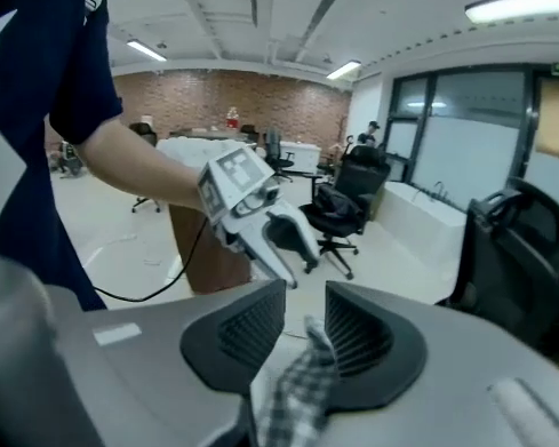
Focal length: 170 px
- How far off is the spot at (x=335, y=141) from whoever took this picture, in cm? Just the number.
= 413.4
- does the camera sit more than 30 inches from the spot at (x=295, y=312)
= Yes
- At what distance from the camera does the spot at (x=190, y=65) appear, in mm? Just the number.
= 2884
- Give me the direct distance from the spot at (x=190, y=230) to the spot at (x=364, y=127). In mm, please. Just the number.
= 3959
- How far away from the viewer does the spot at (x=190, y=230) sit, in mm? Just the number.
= 842
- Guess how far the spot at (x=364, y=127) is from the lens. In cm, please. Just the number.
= 319.4
